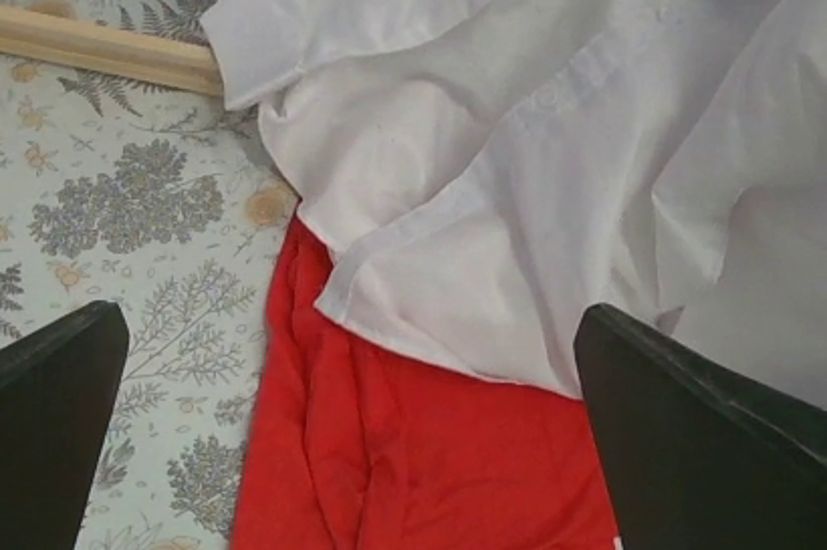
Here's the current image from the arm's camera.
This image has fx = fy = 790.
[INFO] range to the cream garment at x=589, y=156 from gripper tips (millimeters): 370
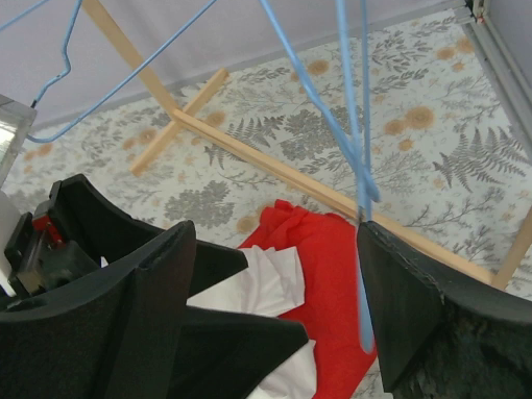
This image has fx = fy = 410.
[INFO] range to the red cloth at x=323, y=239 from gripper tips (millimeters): 421
